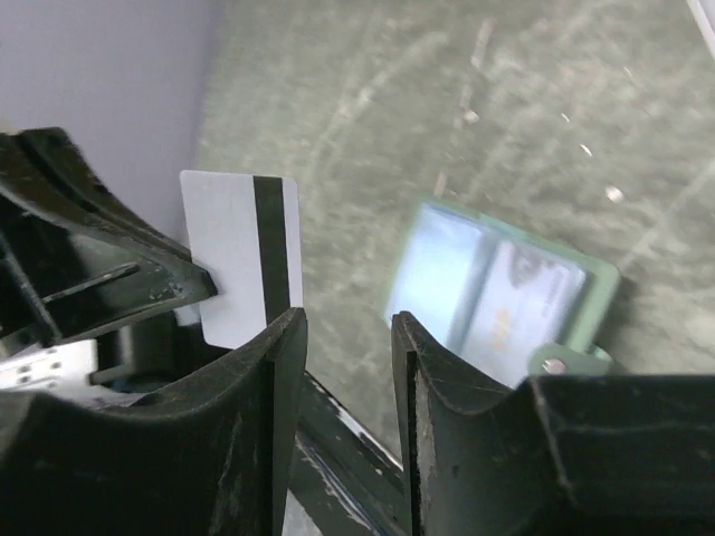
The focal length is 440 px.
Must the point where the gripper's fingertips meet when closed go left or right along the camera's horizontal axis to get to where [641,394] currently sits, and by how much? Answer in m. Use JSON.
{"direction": "right", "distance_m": 0.024}

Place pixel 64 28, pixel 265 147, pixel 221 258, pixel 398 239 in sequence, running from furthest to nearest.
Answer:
pixel 64 28
pixel 265 147
pixel 398 239
pixel 221 258

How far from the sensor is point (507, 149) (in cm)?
27.7

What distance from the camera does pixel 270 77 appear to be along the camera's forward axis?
0.517 m

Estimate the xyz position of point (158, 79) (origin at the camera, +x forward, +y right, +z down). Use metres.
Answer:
(0.647, -0.309, -0.275)

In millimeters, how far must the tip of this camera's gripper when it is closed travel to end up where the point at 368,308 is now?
220

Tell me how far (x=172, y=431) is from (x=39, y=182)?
19.8cm

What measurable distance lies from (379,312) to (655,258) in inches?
7.84

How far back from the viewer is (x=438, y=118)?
320 millimetres

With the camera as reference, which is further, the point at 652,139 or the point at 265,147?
the point at 265,147

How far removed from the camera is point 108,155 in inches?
25.28

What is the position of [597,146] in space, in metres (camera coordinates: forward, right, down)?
(0.236, 0.125, -0.064)

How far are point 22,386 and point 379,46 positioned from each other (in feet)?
1.460

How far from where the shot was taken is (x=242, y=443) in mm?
78

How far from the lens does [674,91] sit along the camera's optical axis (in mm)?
210

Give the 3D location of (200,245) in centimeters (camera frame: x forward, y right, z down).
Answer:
(19.1, -7.2, -0.9)

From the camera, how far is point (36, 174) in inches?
7.71

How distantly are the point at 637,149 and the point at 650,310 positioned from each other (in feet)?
0.268

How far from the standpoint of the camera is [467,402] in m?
0.070

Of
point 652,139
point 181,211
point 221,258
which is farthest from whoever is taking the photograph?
point 181,211

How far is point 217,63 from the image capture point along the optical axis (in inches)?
25.34

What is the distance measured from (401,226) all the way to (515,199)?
9.8 cm

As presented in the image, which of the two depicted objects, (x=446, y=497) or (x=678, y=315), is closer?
(x=446, y=497)

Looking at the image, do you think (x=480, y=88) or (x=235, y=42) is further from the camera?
(x=235, y=42)

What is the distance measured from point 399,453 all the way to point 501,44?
11.74 inches

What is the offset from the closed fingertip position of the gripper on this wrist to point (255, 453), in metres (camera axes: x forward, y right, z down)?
(-0.064, -0.019, 0.020)

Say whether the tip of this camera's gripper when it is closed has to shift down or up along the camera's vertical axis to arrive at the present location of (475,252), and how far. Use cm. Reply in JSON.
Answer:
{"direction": "up", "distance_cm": 2.5}
